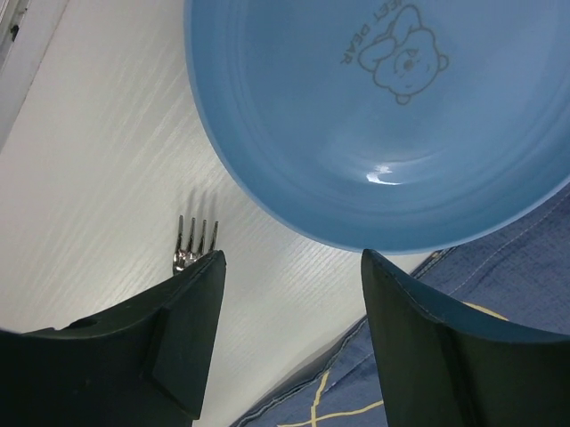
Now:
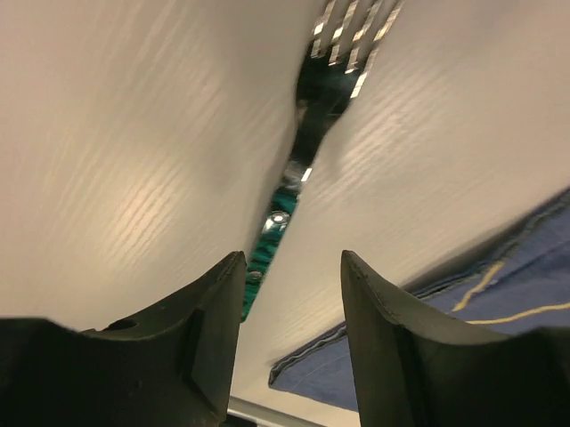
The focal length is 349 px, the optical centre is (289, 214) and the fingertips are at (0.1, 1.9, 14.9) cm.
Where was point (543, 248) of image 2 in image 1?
[357, 359]
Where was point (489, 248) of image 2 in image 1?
[324, 360]
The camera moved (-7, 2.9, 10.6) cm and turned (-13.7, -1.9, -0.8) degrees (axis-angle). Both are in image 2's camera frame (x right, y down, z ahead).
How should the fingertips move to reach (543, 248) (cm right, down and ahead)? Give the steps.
Same point in image 1: (357, 359)
Lens distortion: small
Corrected for the turn = (357, 359) rotated by (13.7, 1.9, 0.8) degrees = (363, 270)
Disparity in x = 363 - 543 = -180 px
Pixels from centre = 363 - 289 = 74 px
Depth = (focal length * move right - pixels from centre * move ahead) / disparity = (349 * (-7) - 74 * 10.6) / (-180) = (-2443 - 784.4) / (-180) = -3227.4 / (-180) = 17.9 cm
Right of the camera: about 13.2 cm
Down from the camera: about 1.8 cm
Offset = (right, down, depth) - fingertips = (13.2, 1.8, 17.9) - (0.1, 1.9, 14.9) = (13.1, -0.1, 3.0) cm
Between the fingers? no
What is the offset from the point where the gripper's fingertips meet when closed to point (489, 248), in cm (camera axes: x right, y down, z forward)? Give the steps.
Same point in image 1: (324, 360)
Lens distortion: small
Corrected for the turn = (324, 360) rotated by (13.7, 1.9, 0.8) degrees = (332, 270)
Disparity in x = 332 - 489 = -157 px
Pixels from centre = 332 - 289 = 43 px
Depth = (focal length * move right - pixels from centre * move ahead) / disparity = (349 * (-7) - 43 * 10.6) / (-157) = (-2443 - 455.8) / (-157) = -2898.8 / (-157) = 18.5 cm
Right of the camera = (x - centre x) * depth / focal length = (489 - 289) * 18.5 / 349 = 10.6 cm
Down from the camera = (y - centre y) * depth / focal length = (248 - 214) * 18.5 / 349 = 1.8 cm
Offset = (right, down, depth) - fingertips = (10.6, 1.8, 18.5) - (0.1, 1.9, 14.9) = (10.5, -0.1, 3.6) cm
Between the fingers? no
